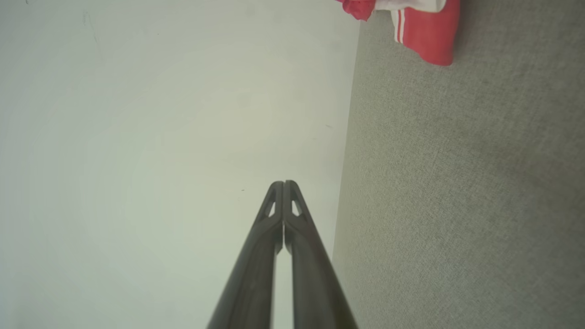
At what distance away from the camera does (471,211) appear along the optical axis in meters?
0.160

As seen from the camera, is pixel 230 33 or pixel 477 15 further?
pixel 230 33

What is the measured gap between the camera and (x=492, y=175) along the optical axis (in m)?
0.142

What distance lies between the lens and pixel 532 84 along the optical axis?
0.115m

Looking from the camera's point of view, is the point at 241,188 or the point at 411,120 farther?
the point at 241,188

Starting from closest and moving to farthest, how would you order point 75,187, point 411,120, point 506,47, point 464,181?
point 506,47 < point 464,181 < point 411,120 < point 75,187

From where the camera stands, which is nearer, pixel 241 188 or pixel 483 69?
pixel 483 69

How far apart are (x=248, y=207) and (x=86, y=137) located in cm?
43.5

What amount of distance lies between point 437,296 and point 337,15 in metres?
0.525

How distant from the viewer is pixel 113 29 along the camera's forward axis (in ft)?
1.502

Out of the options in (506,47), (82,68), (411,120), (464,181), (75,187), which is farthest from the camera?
(75,187)

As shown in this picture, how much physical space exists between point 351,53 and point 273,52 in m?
0.174

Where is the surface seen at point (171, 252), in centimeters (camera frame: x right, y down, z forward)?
(-37.5, 21.7, 68.8)

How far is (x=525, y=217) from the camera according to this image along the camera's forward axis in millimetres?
123

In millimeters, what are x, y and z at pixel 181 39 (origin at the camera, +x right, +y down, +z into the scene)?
(-241, -308, 477)

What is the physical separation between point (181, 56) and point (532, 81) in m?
0.578

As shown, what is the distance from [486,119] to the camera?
0.145 m

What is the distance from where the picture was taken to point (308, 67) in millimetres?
506

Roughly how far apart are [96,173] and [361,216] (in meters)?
0.658

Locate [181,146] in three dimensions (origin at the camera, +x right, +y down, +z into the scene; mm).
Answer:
(-288, -92, 576)

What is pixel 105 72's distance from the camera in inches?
19.20

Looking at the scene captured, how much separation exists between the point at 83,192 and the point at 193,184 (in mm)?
284

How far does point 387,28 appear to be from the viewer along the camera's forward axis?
28.6 centimetres
